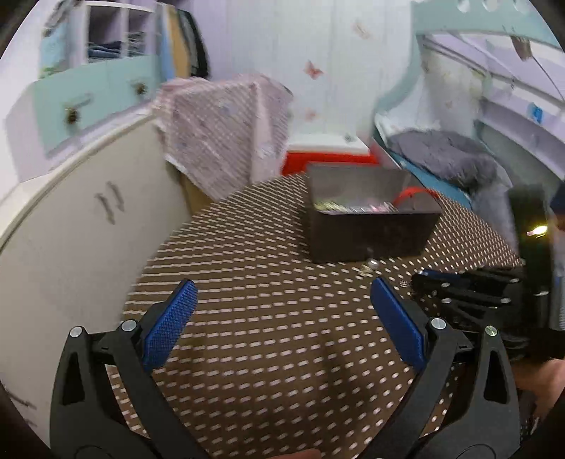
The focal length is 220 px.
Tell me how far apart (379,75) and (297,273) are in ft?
5.504

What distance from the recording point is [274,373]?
0.443 feet

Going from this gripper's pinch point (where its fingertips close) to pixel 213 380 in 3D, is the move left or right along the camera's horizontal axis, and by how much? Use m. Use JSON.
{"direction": "left", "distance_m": 0.053}

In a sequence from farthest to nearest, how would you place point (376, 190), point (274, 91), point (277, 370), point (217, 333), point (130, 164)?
point (274, 91) → point (130, 164) → point (376, 190) → point (217, 333) → point (277, 370)

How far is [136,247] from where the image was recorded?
71.2 centimetres

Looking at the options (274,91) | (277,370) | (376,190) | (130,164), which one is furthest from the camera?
(274,91)

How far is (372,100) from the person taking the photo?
1.383m

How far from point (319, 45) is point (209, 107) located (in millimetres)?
988

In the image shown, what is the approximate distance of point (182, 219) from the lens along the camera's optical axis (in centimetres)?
111.9

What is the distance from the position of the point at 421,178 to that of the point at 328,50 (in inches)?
42.08

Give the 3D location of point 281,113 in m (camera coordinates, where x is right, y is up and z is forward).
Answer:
(-0.011, 0.635, 1.209)

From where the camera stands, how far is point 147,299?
0.581 feet

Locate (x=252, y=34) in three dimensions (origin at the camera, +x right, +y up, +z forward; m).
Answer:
(-0.214, 1.274, 1.091)

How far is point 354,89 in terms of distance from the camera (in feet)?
4.401

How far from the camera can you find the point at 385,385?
0.393 feet

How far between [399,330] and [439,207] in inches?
6.89

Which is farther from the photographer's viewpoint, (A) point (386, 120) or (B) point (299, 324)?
(A) point (386, 120)

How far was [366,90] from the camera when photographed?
133.6cm

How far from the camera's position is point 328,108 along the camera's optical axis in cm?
145.4

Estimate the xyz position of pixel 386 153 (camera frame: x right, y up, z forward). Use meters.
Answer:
(0.691, 0.444, 1.310)

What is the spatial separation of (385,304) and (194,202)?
118.4cm

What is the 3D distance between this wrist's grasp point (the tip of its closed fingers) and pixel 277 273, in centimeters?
8.5

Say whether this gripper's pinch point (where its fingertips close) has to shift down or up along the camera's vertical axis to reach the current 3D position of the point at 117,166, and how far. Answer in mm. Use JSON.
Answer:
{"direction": "up", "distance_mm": 215}

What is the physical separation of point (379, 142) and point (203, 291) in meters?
1.565

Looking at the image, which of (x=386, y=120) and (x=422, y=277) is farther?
(x=386, y=120)

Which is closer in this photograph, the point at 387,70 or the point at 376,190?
the point at 376,190

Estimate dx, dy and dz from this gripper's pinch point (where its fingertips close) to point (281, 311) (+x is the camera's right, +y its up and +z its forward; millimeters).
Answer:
(-1, -46, 49)
